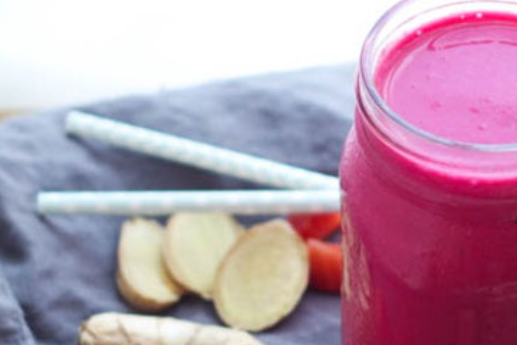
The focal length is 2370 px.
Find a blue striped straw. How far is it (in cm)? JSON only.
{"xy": [191, 201], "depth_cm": 69.6}
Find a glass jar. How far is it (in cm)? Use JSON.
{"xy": [487, 243], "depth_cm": 58.9}
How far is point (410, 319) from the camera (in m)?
0.613
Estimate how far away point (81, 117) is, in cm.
72.8
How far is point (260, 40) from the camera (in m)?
0.830
